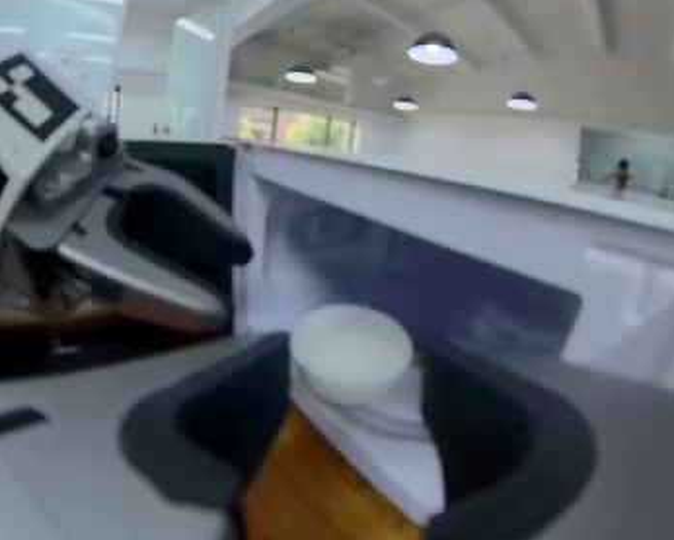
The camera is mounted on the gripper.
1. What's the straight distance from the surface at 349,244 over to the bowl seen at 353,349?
The surface at 349,244 and the bowl seen at 353,349 are 0.8 feet apart.
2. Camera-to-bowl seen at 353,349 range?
The estimated depth of the bowl seen at 353,349 from the camera is 0.8 feet.
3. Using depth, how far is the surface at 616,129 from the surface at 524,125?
The 3D distance between the surface at 616,129 and the surface at 524,125 comes to 5.0 feet.
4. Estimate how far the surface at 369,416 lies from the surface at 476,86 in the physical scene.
The distance from the surface at 476,86 to the surface at 369,416 is 19.4 feet.
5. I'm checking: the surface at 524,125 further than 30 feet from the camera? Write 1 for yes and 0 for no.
0
